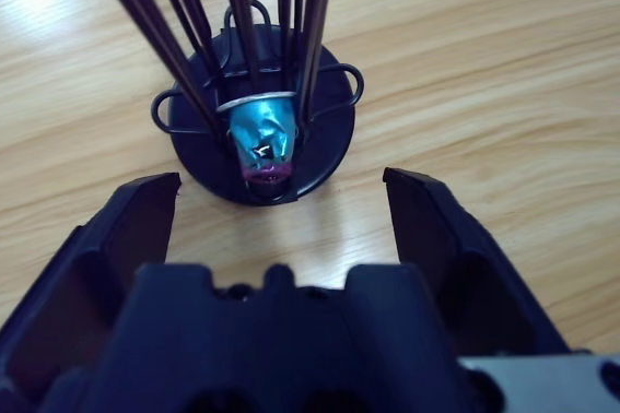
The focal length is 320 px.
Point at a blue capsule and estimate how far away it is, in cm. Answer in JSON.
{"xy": [265, 139], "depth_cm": 14.1}
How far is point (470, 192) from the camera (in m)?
0.191
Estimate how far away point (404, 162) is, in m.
0.194
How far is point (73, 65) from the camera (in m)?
0.205
